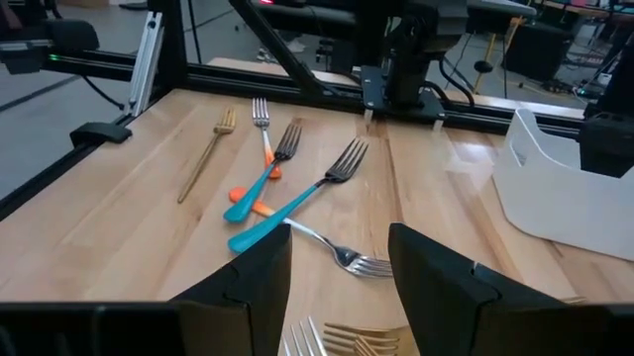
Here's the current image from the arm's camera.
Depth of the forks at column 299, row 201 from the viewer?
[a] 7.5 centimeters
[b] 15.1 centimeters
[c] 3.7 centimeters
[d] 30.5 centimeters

d

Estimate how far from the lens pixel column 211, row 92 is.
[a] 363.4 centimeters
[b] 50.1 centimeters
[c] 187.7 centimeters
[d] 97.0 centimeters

b

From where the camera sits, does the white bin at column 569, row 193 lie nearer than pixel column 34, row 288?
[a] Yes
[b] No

b

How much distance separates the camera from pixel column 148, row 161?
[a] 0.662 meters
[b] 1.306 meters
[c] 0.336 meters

c

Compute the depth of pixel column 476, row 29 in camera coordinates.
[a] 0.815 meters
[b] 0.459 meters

a

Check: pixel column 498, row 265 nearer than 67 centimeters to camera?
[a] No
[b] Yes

b

